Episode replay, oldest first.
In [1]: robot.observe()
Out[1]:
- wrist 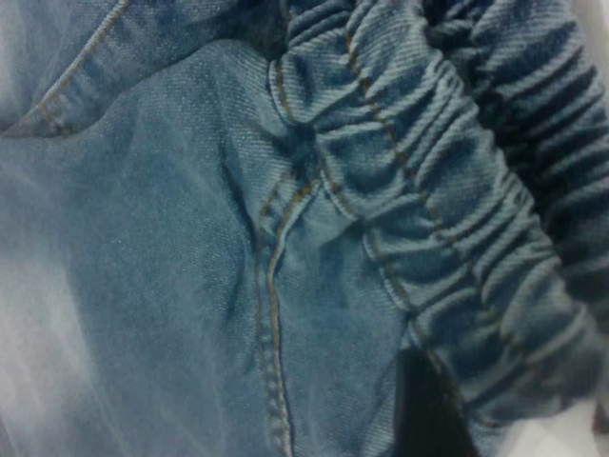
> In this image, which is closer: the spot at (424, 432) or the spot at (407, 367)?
The spot at (424, 432)
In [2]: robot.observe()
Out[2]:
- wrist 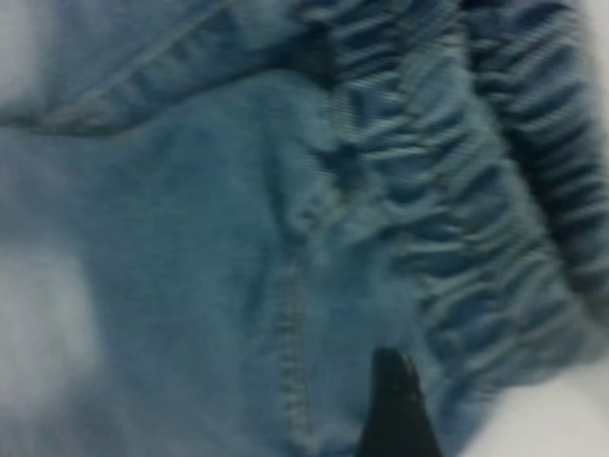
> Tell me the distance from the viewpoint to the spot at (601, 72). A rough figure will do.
149 mm
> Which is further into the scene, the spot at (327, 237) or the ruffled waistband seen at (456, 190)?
The spot at (327, 237)
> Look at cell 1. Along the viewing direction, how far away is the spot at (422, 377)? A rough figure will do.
109 mm
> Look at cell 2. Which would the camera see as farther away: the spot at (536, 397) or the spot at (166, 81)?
The spot at (166, 81)
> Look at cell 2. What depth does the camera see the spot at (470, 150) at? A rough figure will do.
172 mm
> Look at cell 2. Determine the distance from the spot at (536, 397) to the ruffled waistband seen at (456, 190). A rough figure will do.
66 mm
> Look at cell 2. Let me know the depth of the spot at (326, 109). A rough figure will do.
205 mm
